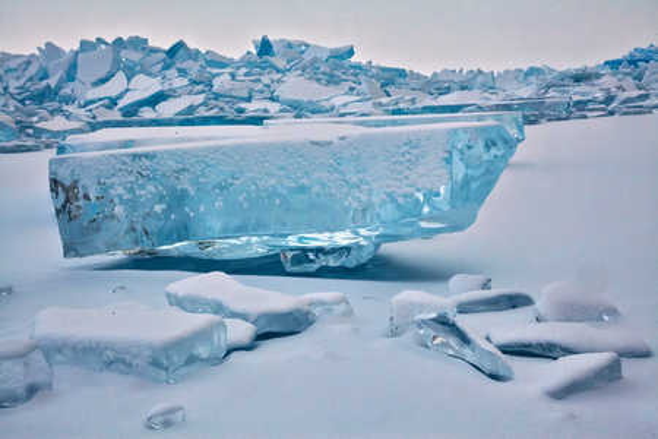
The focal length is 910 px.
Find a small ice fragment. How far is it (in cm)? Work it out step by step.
Location: (132, 340)
Opposite edges: (32, 334), (225, 346)
Span in the image = √((225 - 32)² + (346 - 334)²) = 193 px
Actual span ≈ 59.9 cm
Depth = focal length × actual span / span in the image = 910 × 59.9 / 193 = 282.4 cm
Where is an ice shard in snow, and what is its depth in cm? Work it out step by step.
Location: (278, 192)
Opposite edges: (54, 205), (502, 170)
Span in the image = √((502 - 54)² + (205 - 170)²) = 449 px
Actual span ≈ 196.7 cm
Depth = focal length × actual span / span in the image = 910 × 196.7 / 449 = 398.7 cm
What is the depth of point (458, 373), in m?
2.80
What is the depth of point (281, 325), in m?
3.13
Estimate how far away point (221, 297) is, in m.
3.27
